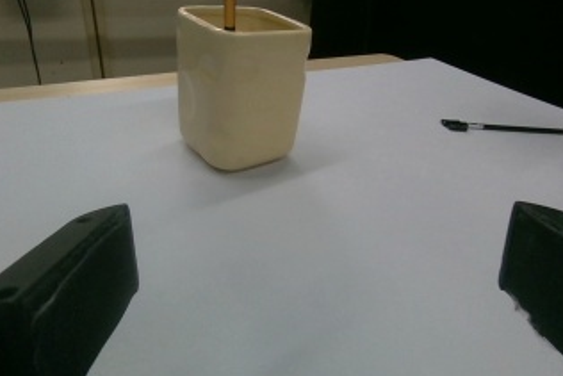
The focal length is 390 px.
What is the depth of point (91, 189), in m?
0.277
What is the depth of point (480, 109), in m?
0.511
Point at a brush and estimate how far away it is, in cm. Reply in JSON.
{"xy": [505, 125], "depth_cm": 46.0}
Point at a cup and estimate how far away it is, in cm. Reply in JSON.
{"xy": [243, 84], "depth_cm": 26.7}
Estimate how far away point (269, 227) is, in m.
0.267
